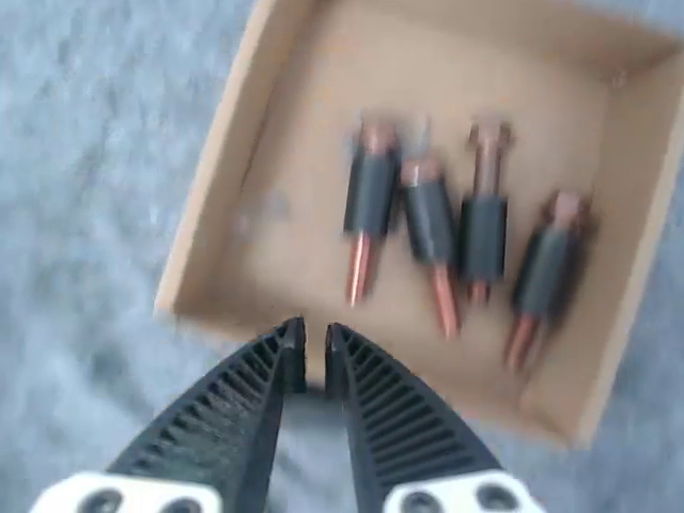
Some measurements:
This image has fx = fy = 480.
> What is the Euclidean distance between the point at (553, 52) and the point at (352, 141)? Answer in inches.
approximately 3.7 inches
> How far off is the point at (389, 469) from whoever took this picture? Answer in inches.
approximately 3.3 inches
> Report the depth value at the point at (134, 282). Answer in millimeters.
approximately 215 millimeters
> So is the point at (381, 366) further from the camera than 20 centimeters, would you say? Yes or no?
no
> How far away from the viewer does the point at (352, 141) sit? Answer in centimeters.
approximately 21.4 centimeters
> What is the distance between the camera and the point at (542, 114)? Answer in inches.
approximately 8.4 inches
